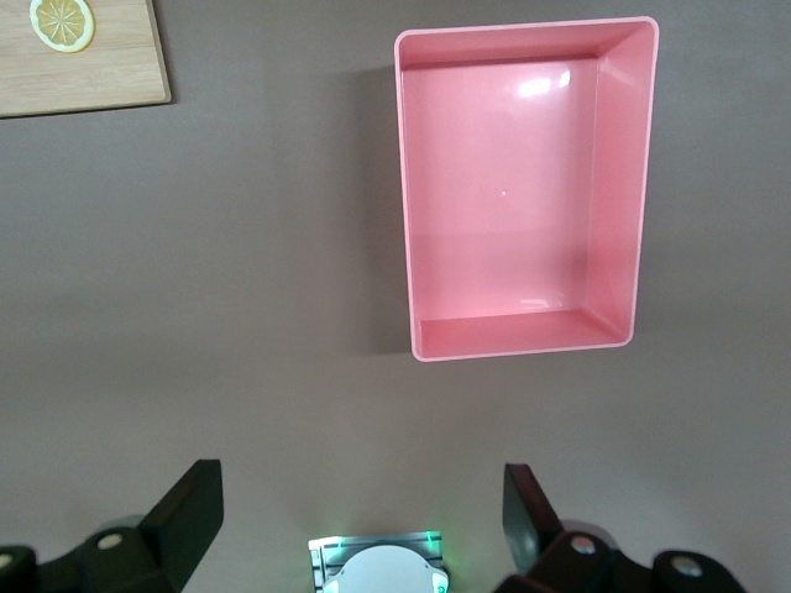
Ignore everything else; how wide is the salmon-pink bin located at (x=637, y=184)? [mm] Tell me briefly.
Best guess: 254 millimetres.
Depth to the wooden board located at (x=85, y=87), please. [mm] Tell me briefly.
It's about 502 millimetres away.
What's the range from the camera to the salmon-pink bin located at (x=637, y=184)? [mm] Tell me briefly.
480 millimetres or so.
